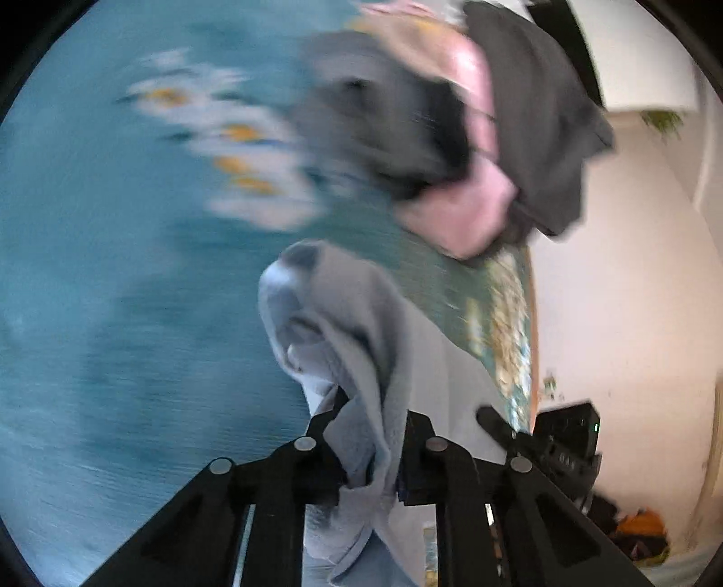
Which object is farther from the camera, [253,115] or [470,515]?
[253,115]

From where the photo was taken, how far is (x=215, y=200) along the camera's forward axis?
5.20 inches

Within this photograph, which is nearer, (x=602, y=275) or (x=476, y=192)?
(x=476, y=192)

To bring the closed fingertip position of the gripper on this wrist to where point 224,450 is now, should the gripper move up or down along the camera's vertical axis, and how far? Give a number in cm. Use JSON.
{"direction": "down", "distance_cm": 3.5}

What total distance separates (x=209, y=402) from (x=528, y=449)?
262 millimetres

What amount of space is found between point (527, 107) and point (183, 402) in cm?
42.1

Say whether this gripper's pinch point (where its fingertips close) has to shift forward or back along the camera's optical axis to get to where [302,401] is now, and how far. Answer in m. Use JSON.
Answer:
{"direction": "forward", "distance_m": 0.030}

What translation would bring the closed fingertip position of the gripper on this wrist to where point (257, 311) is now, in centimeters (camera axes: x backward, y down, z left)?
(-1.7, -3.8, 6.1)

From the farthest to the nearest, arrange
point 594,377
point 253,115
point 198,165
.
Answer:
point 594,377 > point 253,115 > point 198,165

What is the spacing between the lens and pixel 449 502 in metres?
0.057

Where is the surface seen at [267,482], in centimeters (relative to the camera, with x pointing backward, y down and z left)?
(-6.3, 4.6, 2.7)

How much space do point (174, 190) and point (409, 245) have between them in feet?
0.734

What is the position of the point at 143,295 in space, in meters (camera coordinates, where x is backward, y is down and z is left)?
(-0.099, -0.010, 0.106)

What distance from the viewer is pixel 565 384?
1.674m

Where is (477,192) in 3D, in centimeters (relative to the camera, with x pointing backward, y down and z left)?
(-25.5, -13.0, -11.7)

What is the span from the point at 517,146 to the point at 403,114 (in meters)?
0.164

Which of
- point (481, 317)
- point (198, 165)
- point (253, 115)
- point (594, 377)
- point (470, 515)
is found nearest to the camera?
point (470, 515)

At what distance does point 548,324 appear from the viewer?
1.813 meters

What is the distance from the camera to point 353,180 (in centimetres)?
22.5

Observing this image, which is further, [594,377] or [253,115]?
[594,377]

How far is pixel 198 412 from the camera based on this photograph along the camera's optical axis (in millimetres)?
113

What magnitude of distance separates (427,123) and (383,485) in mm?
280

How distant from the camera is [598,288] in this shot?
5.037 ft

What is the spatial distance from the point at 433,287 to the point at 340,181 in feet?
0.514

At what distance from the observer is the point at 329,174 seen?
0.668 feet

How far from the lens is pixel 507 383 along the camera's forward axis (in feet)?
1.750

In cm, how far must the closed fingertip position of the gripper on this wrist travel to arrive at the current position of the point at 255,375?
6.1
